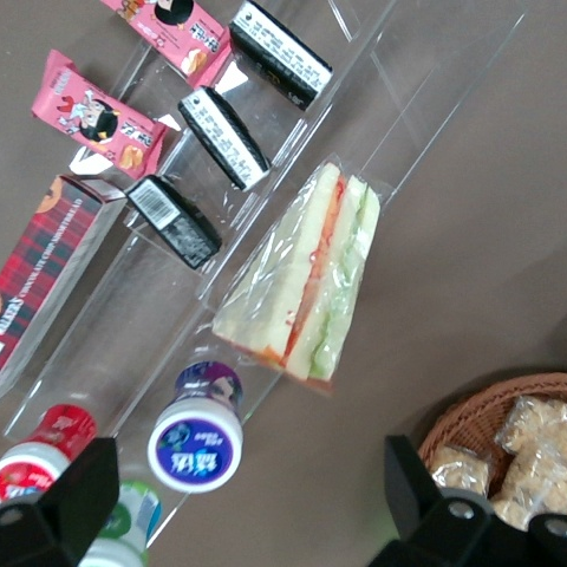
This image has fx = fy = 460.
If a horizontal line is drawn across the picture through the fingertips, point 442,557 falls below it.
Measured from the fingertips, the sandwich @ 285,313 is 0.09 m away.
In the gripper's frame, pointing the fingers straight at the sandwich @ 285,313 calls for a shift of 0.01 m to the right and 0.03 m up.
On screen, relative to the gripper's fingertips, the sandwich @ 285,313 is higher.
